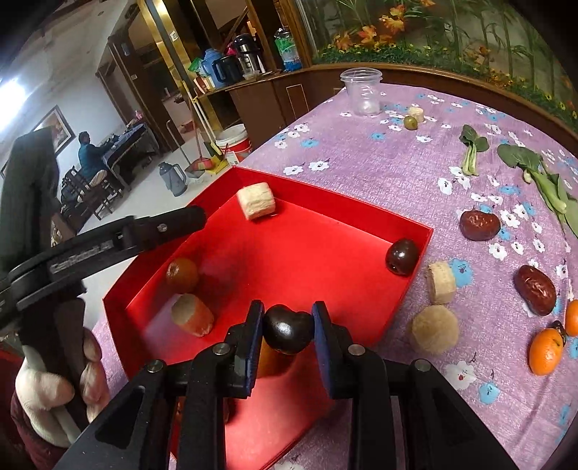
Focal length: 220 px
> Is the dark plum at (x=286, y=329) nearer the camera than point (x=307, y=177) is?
yes
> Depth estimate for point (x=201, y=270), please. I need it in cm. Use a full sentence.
Point (x=201, y=270) lies at roughly 21.2 centimetres from the camera.
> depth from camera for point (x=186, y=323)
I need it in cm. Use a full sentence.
Looking through the camera, point (x=186, y=323) is about 14.5 centimetres away.
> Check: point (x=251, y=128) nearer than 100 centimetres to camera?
no
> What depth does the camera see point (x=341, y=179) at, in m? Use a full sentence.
The distance from the camera to point (x=341, y=179) is 0.235 metres.
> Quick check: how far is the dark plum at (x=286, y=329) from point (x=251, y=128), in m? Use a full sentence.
The distance separating the dark plum at (x=286, y=329) and point (x=251, y=128) is roughly 1.717 metres.
